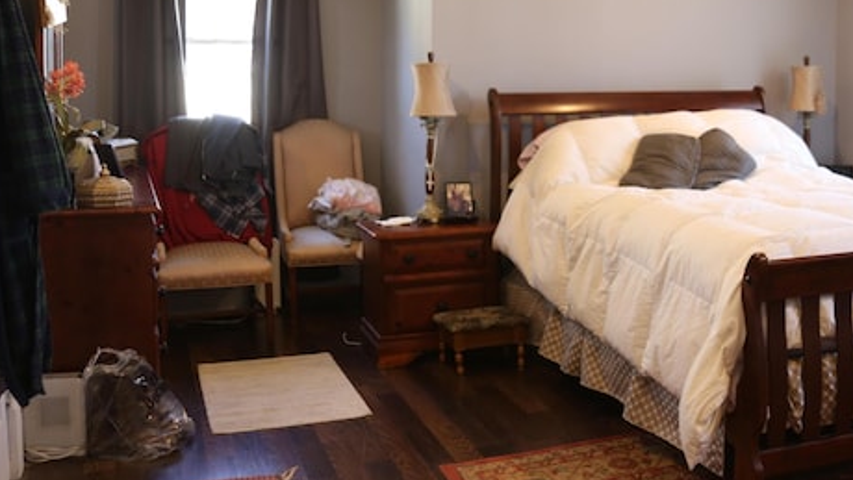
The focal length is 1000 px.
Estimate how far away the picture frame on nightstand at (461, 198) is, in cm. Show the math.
Opposite edges: (459, 181), (459, 220)
Actual size: about 18.7 cm
Apparent size = 220 - 181 = 39 px
Distance = focal length * actual size / apparent size = 1000 * 18.7 / 39 = 479.5 cm
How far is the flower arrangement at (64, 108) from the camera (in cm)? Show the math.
Opposite edges: (51, 71), (72, 144)
Actual size: about 28.2 cm
Apparent size = sqrt((72 - 51)^2 + (144 - 71)^2) = 76 px
Distance = focal length * actual size / apparent size = 1000 * 28.2 / 76 = 371.1 cm
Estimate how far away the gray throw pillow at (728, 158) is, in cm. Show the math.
Opposite edges: (697, 163), (757, 163)
Actual size: about 27.2 cm
Apparent size = 757 - 697 = 60 px
Distance = focal length * actual size / apparent size = 1000 * 27.2 / 60 = 453.3 cm
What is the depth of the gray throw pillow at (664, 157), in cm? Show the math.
Opposite edges: (629, 164), (699, 164)
Actual size: about 31.3 cm
Apparent size = 699 - 629 = 70 px
Distance = focal length * actual size / apparent size = 1000 * 31.3 / 70 = 447.1 cm
